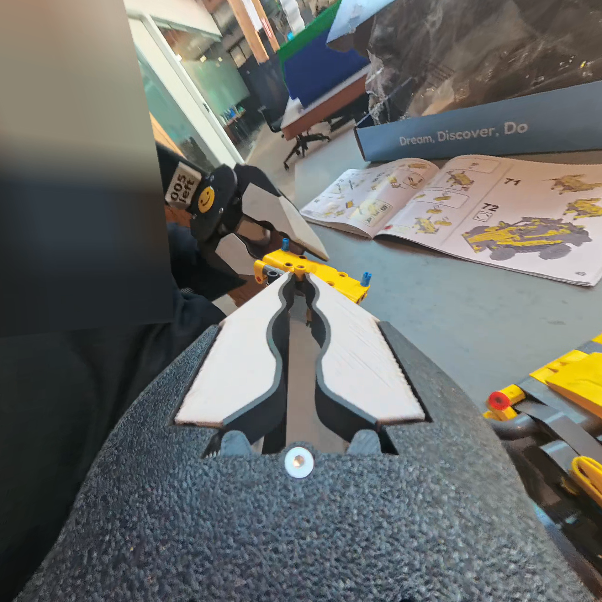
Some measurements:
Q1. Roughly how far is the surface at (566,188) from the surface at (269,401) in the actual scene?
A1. Approx. 11.5 inches

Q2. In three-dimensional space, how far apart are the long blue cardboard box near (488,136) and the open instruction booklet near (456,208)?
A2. Approx. 4.0 inches

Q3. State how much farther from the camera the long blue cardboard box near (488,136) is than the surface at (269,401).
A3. Approx. 7.9 inches

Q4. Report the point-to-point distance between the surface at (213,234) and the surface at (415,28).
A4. Approx. 13.3 inches

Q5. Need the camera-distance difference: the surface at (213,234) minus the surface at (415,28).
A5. Approx. -2.3 inches

